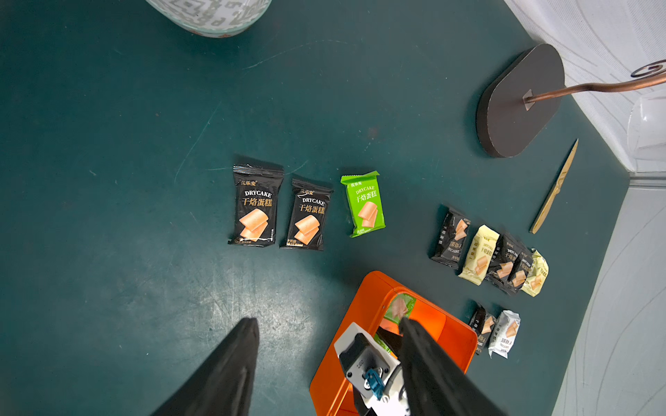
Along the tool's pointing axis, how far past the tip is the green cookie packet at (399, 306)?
0.166 m

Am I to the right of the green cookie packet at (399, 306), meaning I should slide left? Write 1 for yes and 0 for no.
0

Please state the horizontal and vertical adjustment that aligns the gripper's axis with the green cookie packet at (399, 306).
0.097 m to the right and 0.181 m down

